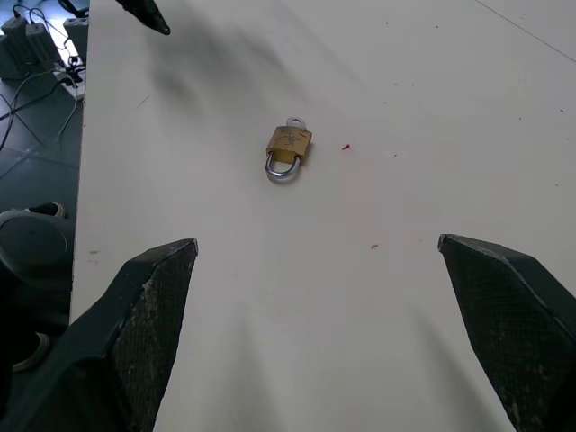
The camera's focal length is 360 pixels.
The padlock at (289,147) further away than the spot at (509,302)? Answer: Yes
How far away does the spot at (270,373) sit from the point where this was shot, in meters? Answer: Approximately 0.143 meters
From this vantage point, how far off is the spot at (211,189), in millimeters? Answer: Approximately 206 millimeters
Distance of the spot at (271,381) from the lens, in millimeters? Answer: Approximately 142 millimeters
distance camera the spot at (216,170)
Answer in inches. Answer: Approximately 8.5 inches
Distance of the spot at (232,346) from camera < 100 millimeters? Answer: No
